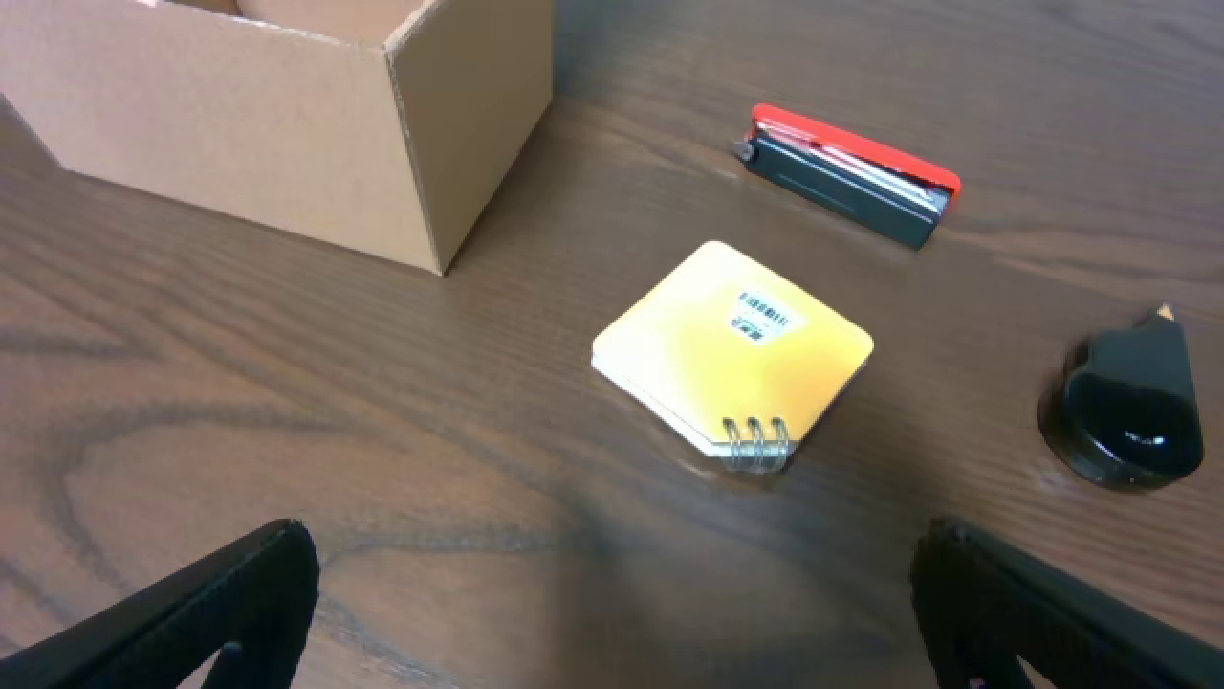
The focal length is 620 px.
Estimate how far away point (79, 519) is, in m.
0.20
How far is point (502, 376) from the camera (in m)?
0.23
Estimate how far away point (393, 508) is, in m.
0.20
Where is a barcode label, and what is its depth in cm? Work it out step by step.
Position in the image: (762, 318)
Endpoints: (736, 300), (783, 334)
Size in pixels = sqrt((783 - 736)^2 + (334 - 300)^2) = 58 px
Actual size: about 2.2 cm
Distance from the camera = focal length * actual size / size in pixels = 620 * 2.2 / 58 = 23.5 cm
